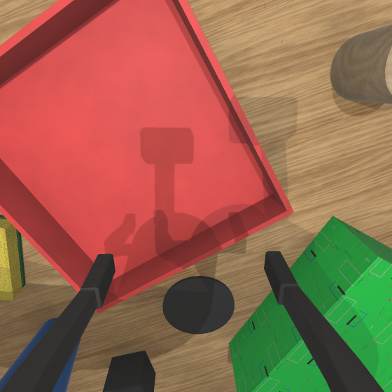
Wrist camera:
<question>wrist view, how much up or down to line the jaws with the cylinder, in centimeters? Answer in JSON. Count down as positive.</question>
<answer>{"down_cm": -10.2}</answer>
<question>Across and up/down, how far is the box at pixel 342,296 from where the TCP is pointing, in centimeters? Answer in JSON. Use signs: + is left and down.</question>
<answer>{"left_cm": -12.9, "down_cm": 7.5}</answer>
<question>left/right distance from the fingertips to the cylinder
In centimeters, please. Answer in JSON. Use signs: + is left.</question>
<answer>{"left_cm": -12.2}</answer>
